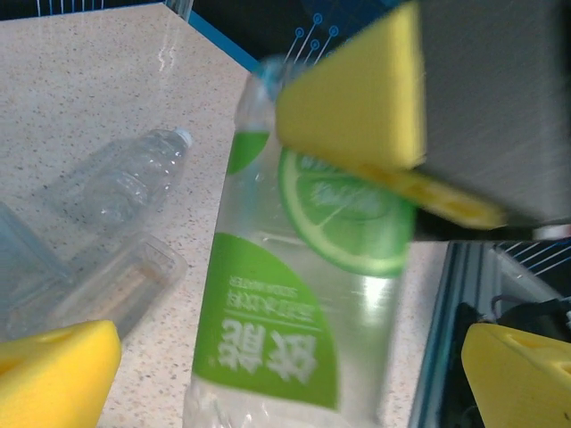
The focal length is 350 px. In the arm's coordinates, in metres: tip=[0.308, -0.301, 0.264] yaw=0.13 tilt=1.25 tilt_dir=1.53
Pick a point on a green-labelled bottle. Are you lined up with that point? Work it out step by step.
Green-labelled bottle: at (294, 321)
Where the gripper would land if lowered vertically: (290, 341)
Gap right in the picture ≈ -0.003 m
Gap up in the picture ≈ 0.002 m
Picture right, in the arm's axes = (cos(yaw), sin(yaw)) = (cos(0.13), sin(0.13)) = (0.992, 0.130)
Picture up, in the arm's axes = (-sin(yaw), cos(yaw)) = (-0.130, 0.992)
Move = gap right · picture right + gap up · picture up = -0.003 · (0.992, 0.130) + 0.002 · (-0.130, 0.992) = (-0.003, 0.002) m
New position = tip + move = (0.308, -0.301) + (-0.003, 0.002) = (0.305, -0.299) m
Length of the move = √((-0.003)² + 0.002²) = 0.004 m
Lined up (within 0.02 m)? 0.004 < 0.02, so yes
